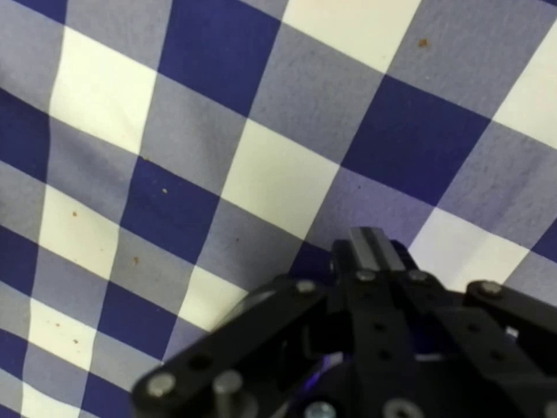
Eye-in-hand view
distance camera the spot at (29, 202)
No need to be exact.

9 inches.

How far back from the lens is the spot at (355, 140)? No need to be exact.

7 inches.

For the log: distance between the spot at (417, 368) and the spot at (554, 301)? No need to be exact.

5 inches.

How far away from the viewer does the spot at (417, 368) sit? No need to be exact.

3 inches.

If I'm looking through this camera, how far away is the spot at (475, 139)? No need to be exact.

6 inches.

